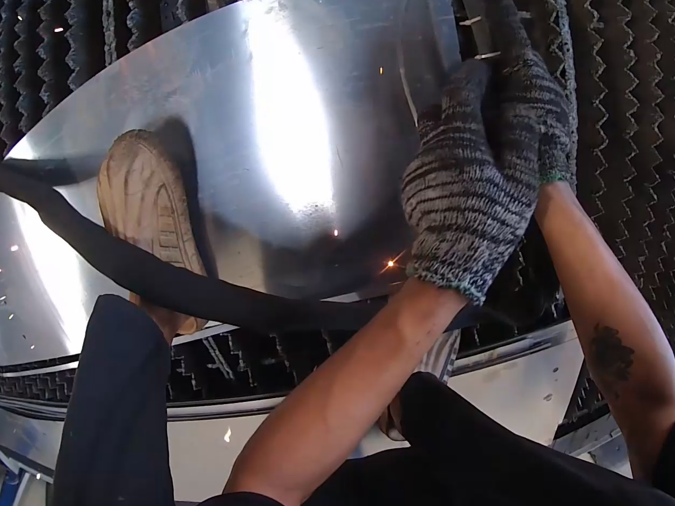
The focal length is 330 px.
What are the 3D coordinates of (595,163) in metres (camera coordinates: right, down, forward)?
(0.400, -0.147, 0.395)

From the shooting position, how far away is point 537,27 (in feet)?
1.10

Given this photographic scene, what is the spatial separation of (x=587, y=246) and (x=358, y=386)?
0.21 m

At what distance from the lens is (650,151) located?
14.72 inches

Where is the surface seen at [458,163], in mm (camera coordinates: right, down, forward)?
(76, -58, 198)

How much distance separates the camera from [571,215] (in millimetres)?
214

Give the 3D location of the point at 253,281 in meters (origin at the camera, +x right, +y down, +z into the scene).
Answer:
(-0.115, 0.037, 0.442)

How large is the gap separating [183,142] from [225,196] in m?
0.09

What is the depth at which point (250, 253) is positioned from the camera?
0.43m

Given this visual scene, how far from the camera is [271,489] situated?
0.659 feet

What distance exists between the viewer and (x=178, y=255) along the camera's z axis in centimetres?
36.0

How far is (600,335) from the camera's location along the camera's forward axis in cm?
20.6

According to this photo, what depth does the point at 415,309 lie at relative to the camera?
0.21 meters

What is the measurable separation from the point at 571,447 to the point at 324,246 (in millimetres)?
1128

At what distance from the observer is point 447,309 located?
0.689 ft

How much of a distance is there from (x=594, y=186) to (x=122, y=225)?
65.5 centimetres
